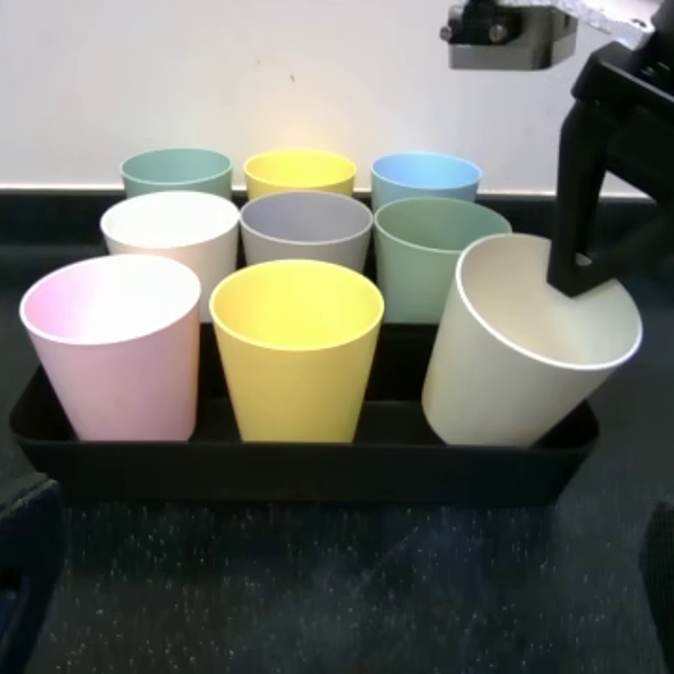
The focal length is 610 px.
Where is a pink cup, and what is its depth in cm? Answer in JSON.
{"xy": [113, 349], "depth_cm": 24.0}
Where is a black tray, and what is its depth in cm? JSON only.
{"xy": [300, 473], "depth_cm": 26.9}
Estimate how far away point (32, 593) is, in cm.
9.6
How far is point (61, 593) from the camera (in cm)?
24.2
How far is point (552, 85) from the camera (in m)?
0.439
